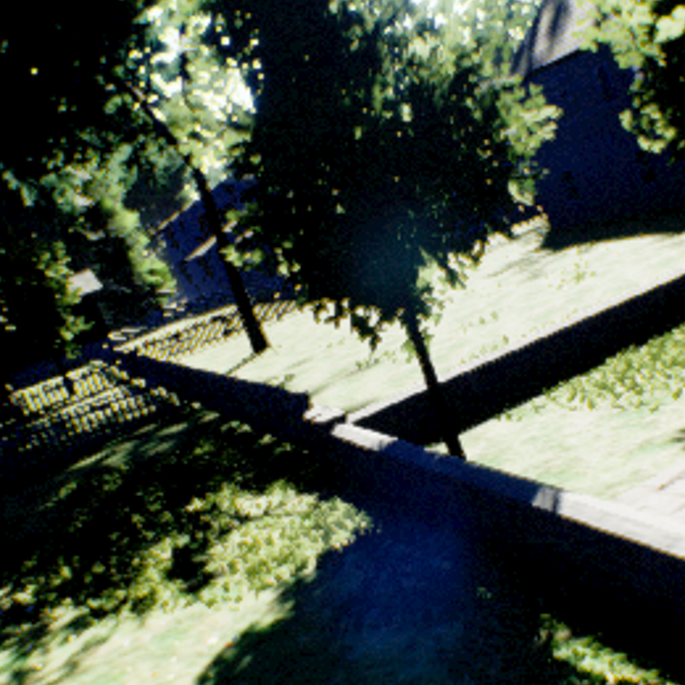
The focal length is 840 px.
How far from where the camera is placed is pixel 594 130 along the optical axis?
3515 cm

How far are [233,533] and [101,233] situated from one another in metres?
62.2

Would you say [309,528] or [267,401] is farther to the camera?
[267,401]

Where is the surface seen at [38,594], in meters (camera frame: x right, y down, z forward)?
(-4.51, 3.79, 12.75)

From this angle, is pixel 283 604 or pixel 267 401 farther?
pixel 267 401

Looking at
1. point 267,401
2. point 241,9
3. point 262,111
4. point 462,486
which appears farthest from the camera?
point 267,401

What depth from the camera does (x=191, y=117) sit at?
36.5ft

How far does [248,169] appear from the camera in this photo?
398 inches

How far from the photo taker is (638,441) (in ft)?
34.2

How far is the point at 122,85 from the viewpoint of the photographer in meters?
30.7

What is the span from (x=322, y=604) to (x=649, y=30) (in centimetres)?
1040

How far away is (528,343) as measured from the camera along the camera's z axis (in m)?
14.4

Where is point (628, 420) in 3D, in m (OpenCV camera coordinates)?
(3.95, 1.08, 11.29)

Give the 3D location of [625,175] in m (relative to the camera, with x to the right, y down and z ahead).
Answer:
(11.72, -6.81, 34.35)

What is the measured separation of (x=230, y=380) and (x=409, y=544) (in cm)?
1025

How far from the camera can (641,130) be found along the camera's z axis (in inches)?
552

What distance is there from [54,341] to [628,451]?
34.1 m

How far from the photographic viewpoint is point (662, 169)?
32.4 meters

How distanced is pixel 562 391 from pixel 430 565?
5.57 metres

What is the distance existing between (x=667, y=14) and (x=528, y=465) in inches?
311

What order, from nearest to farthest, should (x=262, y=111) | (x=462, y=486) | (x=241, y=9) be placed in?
(x=462, y=486) → (x=262, y=111) → (x=241, y=9)

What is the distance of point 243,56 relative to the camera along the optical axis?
1072 centimetres
